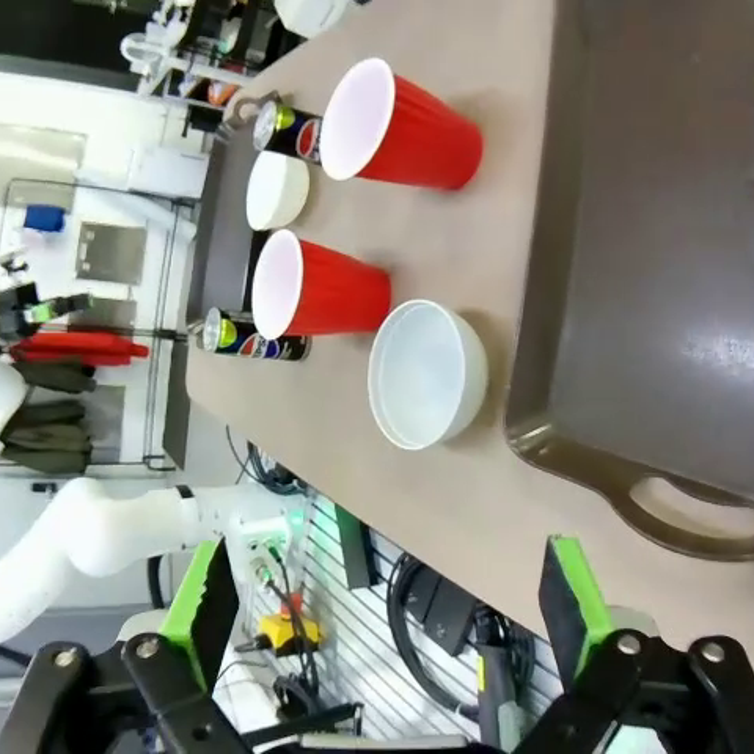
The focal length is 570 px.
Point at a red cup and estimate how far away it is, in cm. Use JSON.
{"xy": [388, 132], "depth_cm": 36.7}
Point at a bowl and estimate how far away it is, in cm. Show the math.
Position in the image: (429, 360)
Edge pixels: (428, 300), (428, 446)
Size in the image = 446 − 300 = 146 px
Actual size ≈ 11.3 cm
Distance from the camera = focal length × actual size ÷ size in the image = 570 × 11.3 ÷ 146 = 44.1 cm
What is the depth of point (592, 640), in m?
0.105
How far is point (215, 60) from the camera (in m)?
2.488
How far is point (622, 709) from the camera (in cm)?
8.7
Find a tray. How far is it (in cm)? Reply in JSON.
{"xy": [695, 349], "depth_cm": 28.6}
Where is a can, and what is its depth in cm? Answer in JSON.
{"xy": [286, 129], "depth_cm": 52.1}
